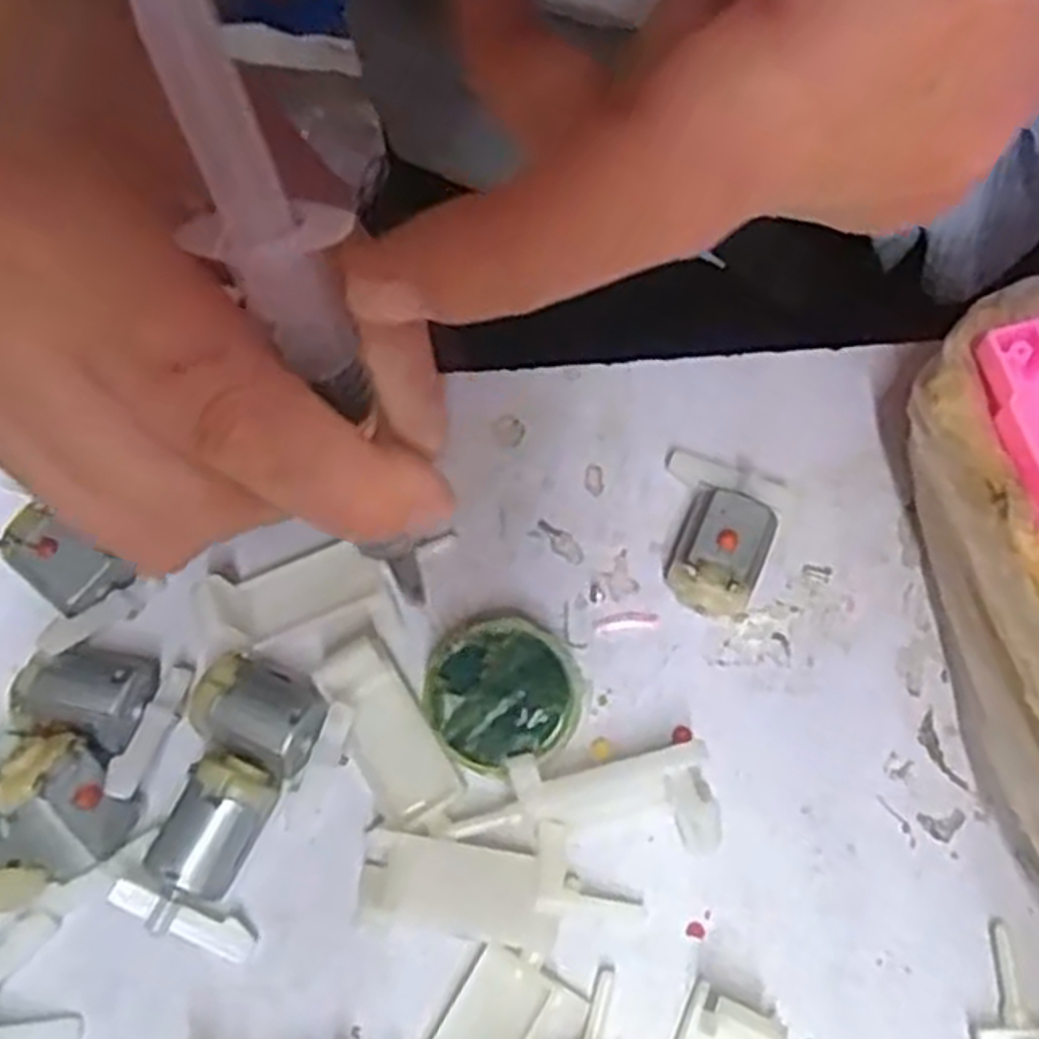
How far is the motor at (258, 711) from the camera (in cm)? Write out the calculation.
Edges: (197, 684), (317, 741)
Actual size ≈ 2.9 cm
Size in pixels = √((317 - 197)² + (741 - 684)²) = 133 px
Focal length ≈ 1060 px
Distance = focal length · actual size / size in pixels = 1060 · 2.9 / 133 = 23.1 cm
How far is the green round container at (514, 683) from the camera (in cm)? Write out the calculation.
Edges: (423, 692), (585, 692)
Actual size ≈ 3.6 cm
Size in pixels = 585 - 423 = 162 px
Distance = focal length · actual size / size in pixels = 1060 · 3.6 / 162 = 23.6 cm
